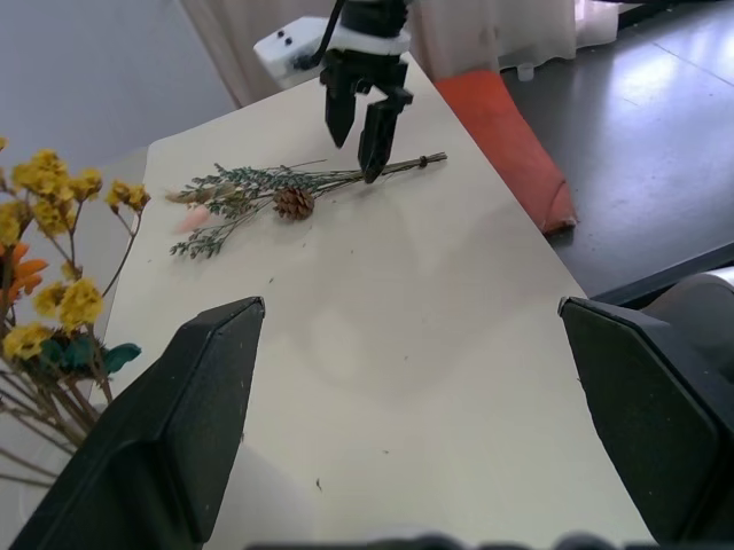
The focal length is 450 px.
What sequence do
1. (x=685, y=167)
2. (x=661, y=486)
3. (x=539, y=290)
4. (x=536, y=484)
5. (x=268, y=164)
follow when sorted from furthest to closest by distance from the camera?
1. (x=685, y=167)
2. (x=268, y=164)
3. (x=539, y=290)
4. (x=536, y=484)
5. (x=661, y=486)

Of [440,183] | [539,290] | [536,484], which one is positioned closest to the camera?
[536,484]

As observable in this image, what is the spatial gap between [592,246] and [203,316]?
1.486 meters

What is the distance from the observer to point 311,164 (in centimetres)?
51.8

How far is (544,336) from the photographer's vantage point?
11.59 inches

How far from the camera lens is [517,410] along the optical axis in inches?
10.60

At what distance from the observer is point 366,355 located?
0.327 metres

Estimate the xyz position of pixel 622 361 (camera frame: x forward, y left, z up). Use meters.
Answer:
(0.080, -0.045, -0.015)

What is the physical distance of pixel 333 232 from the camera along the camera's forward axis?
427 millimetres

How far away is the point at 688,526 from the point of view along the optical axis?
0.216ft

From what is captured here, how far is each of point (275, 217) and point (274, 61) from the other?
0.164 meters

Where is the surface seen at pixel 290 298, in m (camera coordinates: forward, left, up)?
(0.388, 0.066, -0.017)

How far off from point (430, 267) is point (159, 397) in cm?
30.9

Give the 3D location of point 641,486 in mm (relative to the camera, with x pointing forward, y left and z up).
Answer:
(76, -46, -35)

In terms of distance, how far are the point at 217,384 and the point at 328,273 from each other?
1.050 ft

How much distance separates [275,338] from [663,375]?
12.57 inches

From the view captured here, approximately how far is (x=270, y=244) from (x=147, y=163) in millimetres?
341

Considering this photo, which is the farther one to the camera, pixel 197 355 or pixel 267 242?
pixel 267 242

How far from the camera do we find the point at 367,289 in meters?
0.368

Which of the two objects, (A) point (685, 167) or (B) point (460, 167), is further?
(A) point (685, 167)

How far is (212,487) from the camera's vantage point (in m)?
0.072

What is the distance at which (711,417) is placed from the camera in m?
0.062

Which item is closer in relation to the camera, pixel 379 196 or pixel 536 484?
pixel 536 484
